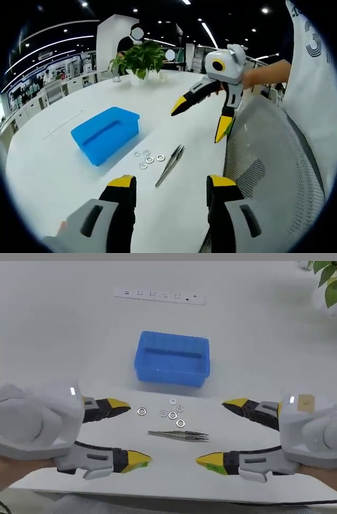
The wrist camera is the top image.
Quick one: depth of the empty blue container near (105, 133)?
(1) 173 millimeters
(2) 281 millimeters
(2) 281 millimeters

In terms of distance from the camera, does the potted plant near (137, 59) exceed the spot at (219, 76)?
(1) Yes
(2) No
(1) Yes

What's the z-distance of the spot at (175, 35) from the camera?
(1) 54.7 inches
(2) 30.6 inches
(1) 54.7 inches

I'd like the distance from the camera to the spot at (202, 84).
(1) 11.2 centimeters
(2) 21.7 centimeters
(2) 21.7 centimeters

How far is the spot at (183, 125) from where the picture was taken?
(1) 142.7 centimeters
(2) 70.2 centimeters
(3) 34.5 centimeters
(3) 34.5 centimeters

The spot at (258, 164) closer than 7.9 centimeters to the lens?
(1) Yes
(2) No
(2) No

